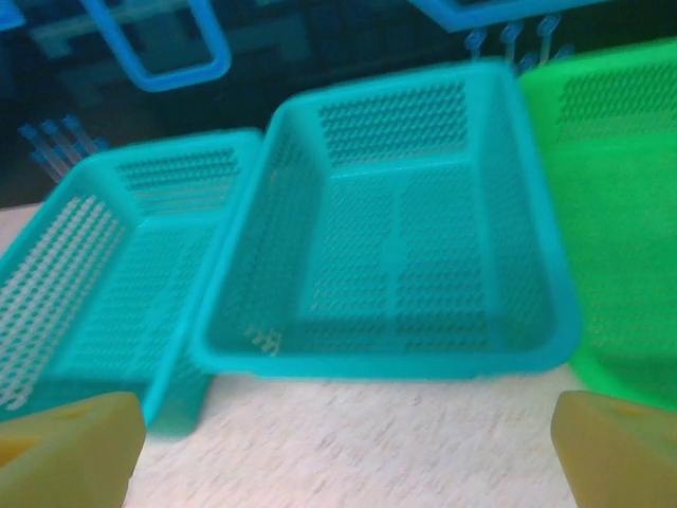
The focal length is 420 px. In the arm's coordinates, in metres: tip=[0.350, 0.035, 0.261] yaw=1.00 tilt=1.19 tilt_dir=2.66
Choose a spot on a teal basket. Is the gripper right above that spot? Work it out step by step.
Teal basket: pixel (394, 248)
Where the gripper would land: below the image
Gap right in the image ≈ 0.001 m
Gap up in the image ≈ 0.262 m
Image right, in the arm's axes = (cos(yaw), sin(yaw)) = (cos(1.00), sin(1.00)) = (0.540, 0.841)
Image up, in the arm's axes = (-sin(yaw), cos(yaw)) = (-0.841, 0.540)
Move = gap right · image right + gap up · image up = 0.001 · (0.540, 0.841) + 0.262 · (-0.841, 0.540) = (-0.220, 0.142) m
New position = tip + move = (0.350, 0.035) + (-0.220, 0.142) = (0.130, 0.177) m
Distance to move = √((-0.220)² + 0.142²) = 0.262 m
Lined up (within 0.02 m)? 0.262 ≥ 0.02, so no
